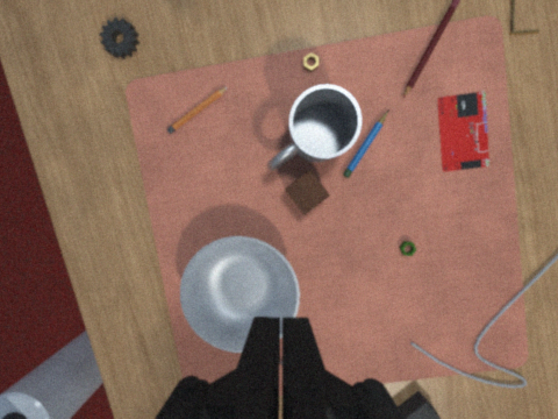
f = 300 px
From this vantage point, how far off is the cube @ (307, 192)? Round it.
33 centimetres

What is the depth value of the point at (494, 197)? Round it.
36 centimetres

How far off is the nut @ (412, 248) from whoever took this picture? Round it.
36 centimetres

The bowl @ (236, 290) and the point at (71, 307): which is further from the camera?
The point at (71, 307)

